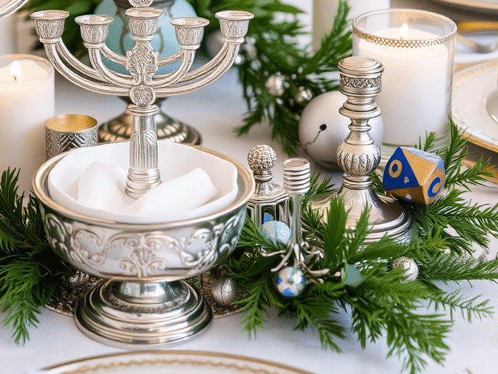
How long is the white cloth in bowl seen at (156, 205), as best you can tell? approximately 0.4 feet
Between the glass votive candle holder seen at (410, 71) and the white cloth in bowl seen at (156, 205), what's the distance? approximately 1.0 feet
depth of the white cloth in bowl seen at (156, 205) approximately 3.7 feet
